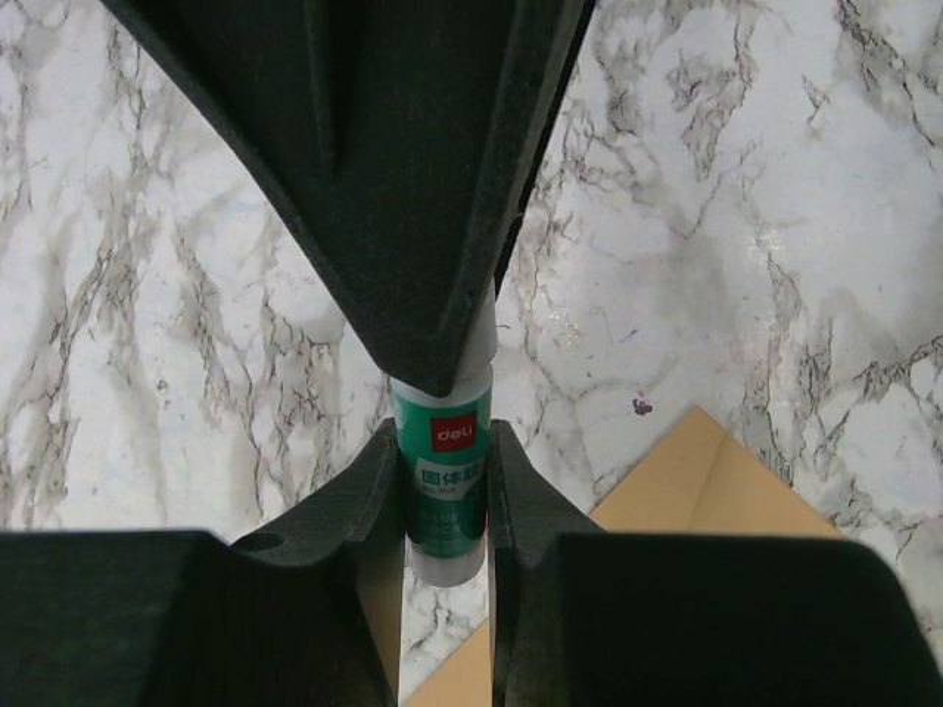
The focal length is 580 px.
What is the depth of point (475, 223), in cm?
7.3
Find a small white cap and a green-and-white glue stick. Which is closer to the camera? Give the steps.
Small white cap: pixel (439, 573), depth ~ 4.2 cm
Green-and-white glue stick: pixel (444, 433), depth ~ 10.7 cm
Depths: 4.2 < 10.7
Closer to the camera: small white cap
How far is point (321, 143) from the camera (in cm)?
7.1
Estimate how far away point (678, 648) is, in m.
0.029
